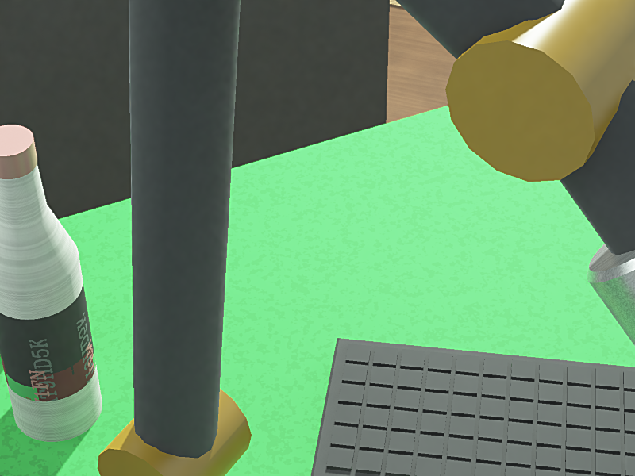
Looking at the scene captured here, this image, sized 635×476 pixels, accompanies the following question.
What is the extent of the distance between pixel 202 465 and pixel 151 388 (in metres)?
0.07

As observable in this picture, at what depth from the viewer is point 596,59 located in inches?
19.93

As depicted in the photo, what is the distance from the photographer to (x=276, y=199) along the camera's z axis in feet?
3.76

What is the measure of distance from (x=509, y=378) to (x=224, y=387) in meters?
0.20

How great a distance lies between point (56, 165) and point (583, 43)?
106.6cm

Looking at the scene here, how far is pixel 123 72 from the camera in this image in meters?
1.47

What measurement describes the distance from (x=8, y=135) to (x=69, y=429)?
0.736ft

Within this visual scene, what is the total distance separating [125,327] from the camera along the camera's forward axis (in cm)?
103.9

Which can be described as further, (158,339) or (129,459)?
(129,459)

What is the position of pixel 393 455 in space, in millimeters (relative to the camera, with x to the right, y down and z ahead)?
(49, 141, 925)

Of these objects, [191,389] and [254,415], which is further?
[254,415]

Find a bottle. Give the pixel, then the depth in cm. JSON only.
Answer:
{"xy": [41, 305], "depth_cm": 87.7}

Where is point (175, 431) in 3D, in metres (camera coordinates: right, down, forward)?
(-0.074, 0.101, 0.751)

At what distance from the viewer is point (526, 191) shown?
1.15 metres

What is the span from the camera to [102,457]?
0.78m

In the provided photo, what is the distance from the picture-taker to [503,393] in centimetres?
96.4

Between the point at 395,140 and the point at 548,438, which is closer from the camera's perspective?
the point at 548,438

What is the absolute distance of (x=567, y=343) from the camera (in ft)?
3.36
